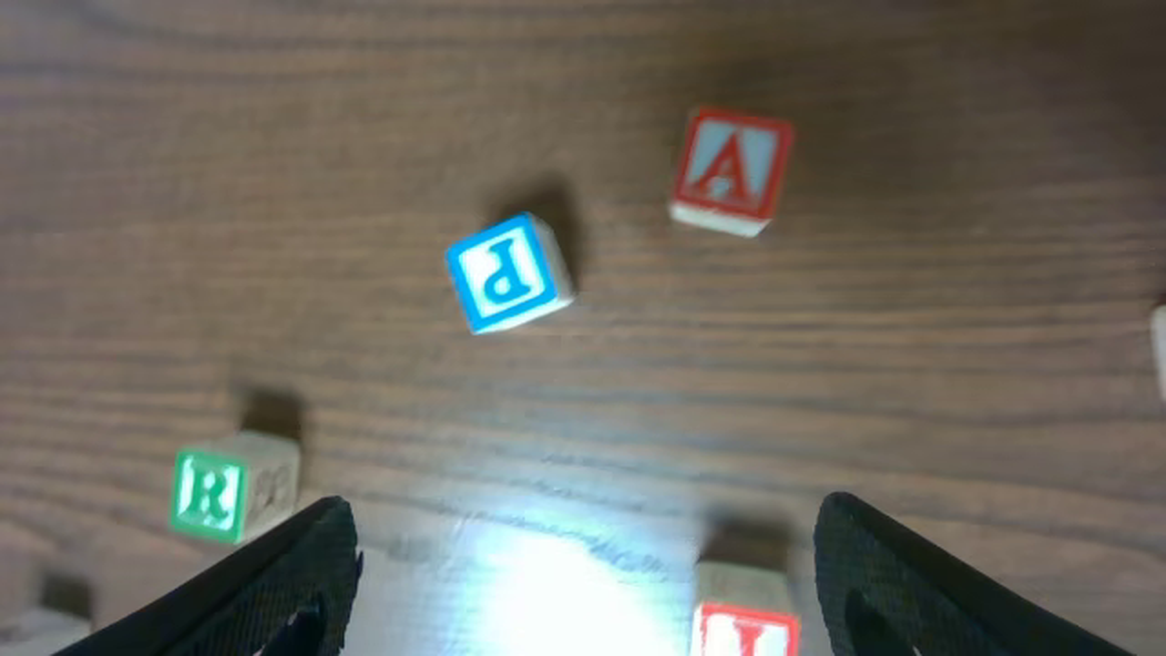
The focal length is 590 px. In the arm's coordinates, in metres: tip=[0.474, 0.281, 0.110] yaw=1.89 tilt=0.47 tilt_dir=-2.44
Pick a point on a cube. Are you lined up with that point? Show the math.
Cube: at (512, 283)
Where the gripper would land: (641, 426)
Gap right in the picture ≈ -0.038 m
Gap up in the picture ≈ 0.048 m
Picture right, in the arm's axes = (cos(yaw), sin(yaw)) = (cos(1.89), sin(1.89)) = (-0.314, 0.949)
Picture up, in the arm's axes = (-sin(yaw), cos(yaw)) = (-0.949, -0.314)
Move = gap right × picture right + gap up × picture up = -0.038 × (-0.314, 0.949) + 0.048 × (-0.949, -0.314) = (-0.034, -0.051) m
New position = tip + move = (0.474, 0.281) + (-0.034, -0.051) = (0.440, 0.230) m
Distance to move = √((-0.034)² + (-0.051)²) = 0.061 m
Lined up (within 0.02 m)? 0.061 ≥ 0.02, so no
